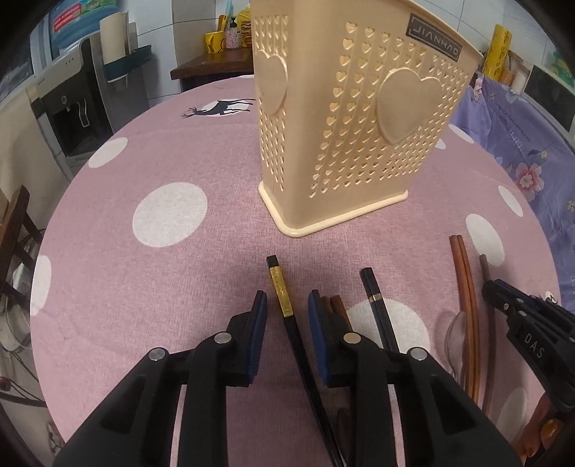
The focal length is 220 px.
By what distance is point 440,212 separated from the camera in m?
0.183

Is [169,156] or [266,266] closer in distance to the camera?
[266,266]

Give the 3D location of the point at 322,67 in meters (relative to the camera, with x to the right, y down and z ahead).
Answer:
(0.012, -0.062, 0.060)

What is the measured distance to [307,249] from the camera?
15.1 centimetres

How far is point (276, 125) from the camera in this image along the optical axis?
0.335ft

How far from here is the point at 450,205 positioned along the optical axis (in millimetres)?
191

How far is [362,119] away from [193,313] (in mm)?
142

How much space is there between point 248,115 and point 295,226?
19.8 centimetres

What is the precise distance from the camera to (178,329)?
0.115 m

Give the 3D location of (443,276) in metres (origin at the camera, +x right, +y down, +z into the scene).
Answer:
(0.126, 0.029, 0.145)

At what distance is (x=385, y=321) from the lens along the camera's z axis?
12.1 cm

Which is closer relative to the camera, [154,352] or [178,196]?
[154,352]

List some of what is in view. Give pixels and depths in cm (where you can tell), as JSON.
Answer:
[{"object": "water dispenser", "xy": [72, 104]}, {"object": "gold band", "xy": [283, 304]}, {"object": "beige perforated utensil holder", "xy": [353, 118], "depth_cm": 8.6}]

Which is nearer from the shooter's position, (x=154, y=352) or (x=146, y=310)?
(x=154, y=352)

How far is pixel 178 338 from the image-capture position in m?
0.112

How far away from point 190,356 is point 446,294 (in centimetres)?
17.3

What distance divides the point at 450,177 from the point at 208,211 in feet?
0.938

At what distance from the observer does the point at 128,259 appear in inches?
5.36
